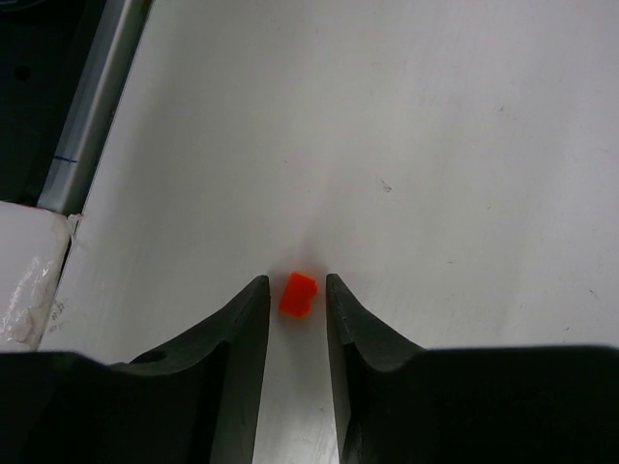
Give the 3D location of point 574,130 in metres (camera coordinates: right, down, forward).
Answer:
(0.117, -0.047, 0.169)

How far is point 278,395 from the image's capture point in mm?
151

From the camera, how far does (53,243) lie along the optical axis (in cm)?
14.8

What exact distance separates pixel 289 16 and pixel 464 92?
0.083 meters

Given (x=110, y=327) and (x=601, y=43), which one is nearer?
(x=110, y=327)

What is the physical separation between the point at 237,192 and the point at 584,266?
0.151m

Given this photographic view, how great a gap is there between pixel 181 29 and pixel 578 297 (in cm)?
20.5

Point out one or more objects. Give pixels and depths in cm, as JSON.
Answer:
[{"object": "metal rail", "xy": [106, 106], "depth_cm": 15.9}]

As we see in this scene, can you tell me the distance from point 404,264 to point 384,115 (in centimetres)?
6.4

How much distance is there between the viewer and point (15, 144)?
5.83 inches

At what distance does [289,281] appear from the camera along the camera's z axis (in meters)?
0.150

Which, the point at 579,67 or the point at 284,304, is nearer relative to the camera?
the point at 284,304

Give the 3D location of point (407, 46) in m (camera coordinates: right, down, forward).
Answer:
(0.042, -0.083, 0.167)

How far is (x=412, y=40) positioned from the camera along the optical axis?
0.551 feet

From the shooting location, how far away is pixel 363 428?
0.061 m

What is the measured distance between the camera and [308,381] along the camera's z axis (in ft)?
0.498

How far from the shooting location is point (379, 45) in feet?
0.547
